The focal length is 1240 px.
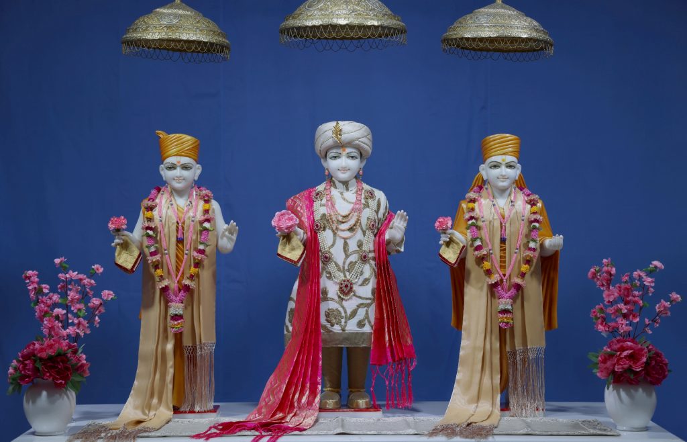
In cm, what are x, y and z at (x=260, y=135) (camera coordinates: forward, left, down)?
(798, 54, -55)

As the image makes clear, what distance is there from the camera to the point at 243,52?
7.96 m

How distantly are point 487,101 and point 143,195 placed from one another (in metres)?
2.30

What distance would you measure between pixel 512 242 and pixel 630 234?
5.09ft

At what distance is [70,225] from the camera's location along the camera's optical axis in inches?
311

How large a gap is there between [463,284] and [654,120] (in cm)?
189

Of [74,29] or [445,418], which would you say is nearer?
[445,418]

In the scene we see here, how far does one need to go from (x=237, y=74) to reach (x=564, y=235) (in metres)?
2.37

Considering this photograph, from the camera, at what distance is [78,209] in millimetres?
7914

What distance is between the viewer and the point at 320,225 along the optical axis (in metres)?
6.97

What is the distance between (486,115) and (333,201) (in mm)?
1525

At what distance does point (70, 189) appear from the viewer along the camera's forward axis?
7898 millimetres

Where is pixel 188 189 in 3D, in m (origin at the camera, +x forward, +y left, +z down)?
(6.99, 0.88, -0.18)

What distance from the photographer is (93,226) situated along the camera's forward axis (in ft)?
26.0

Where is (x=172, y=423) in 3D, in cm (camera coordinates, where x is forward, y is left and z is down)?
(668, 92, 109)

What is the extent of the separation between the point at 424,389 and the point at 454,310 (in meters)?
1.07

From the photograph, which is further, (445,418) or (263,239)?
(263,239)

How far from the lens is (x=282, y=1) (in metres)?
7.98

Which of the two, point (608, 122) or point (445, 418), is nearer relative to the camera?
point (445, 418)

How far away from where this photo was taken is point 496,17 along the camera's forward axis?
681cm

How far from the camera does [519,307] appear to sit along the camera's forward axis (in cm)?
686
